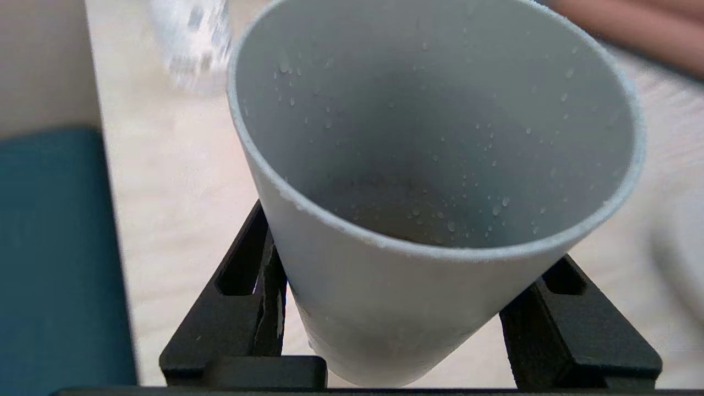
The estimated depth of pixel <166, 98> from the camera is 0.381 m.
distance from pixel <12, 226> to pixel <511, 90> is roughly 0.804 m
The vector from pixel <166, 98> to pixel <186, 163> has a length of 0.122 m.
